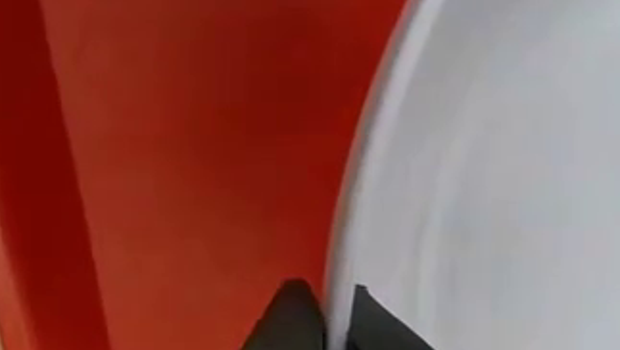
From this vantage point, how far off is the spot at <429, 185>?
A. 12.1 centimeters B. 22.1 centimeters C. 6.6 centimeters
A

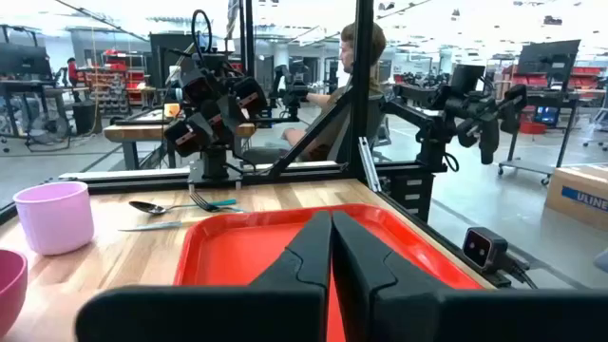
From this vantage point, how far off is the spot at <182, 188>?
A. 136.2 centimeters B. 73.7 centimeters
B

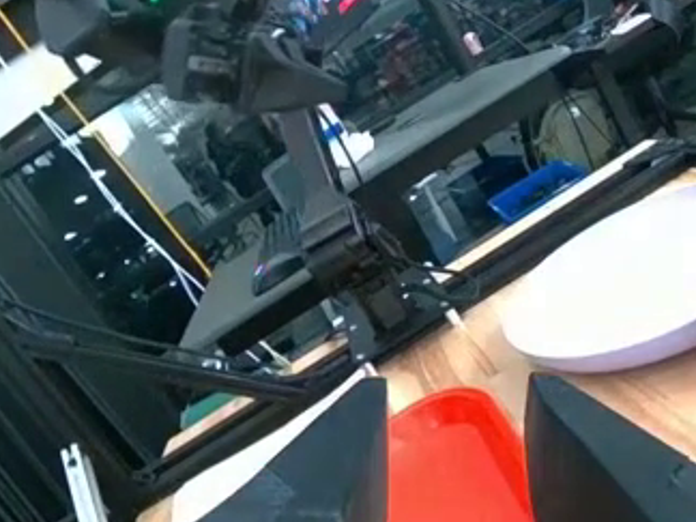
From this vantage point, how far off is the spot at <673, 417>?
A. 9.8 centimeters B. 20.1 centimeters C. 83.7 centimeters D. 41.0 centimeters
D

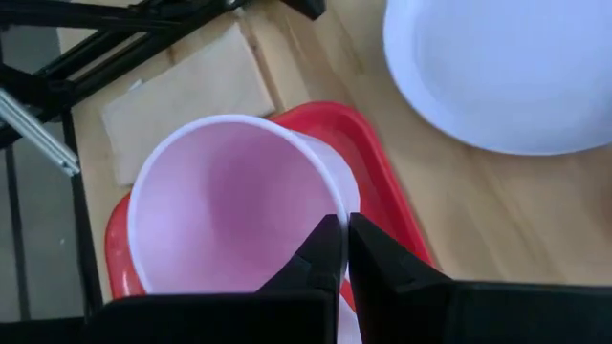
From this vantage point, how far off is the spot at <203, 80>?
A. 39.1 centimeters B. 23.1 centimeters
A

